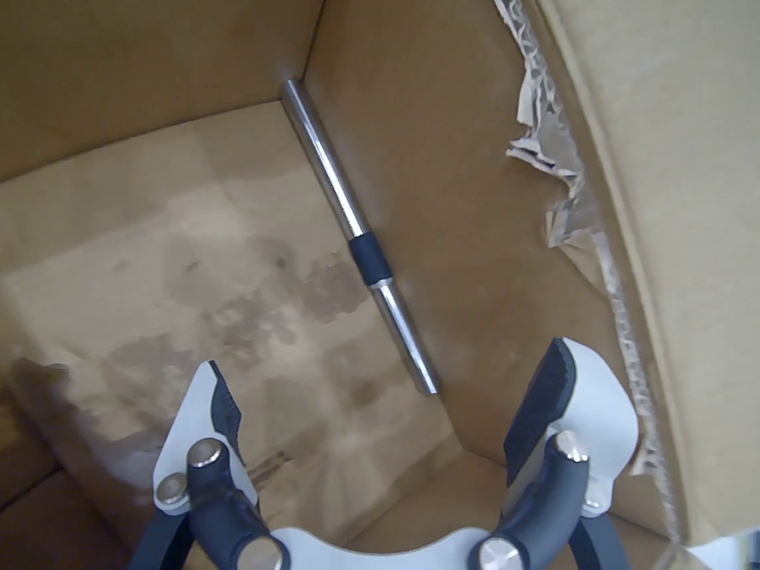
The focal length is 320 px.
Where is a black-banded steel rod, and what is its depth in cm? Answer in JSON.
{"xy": [367, 251], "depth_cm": 21.7}
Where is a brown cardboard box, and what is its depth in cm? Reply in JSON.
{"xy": [127, 263], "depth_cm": 17.2}
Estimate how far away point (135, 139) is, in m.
0.172
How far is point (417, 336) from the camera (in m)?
0.239
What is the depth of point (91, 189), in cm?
16.4
